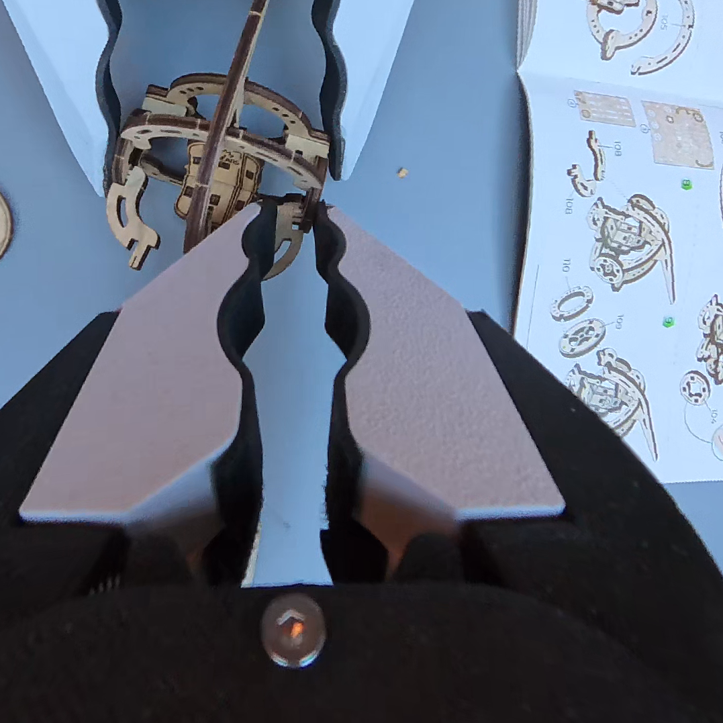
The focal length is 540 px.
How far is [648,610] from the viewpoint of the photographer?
0.213 ft

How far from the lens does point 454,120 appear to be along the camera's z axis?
182 mm

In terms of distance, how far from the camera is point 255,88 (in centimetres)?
12.1

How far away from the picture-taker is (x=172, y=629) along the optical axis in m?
0.055

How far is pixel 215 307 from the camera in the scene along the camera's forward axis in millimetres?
94

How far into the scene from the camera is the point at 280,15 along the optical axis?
0.510ft

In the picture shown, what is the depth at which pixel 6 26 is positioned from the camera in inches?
5.09
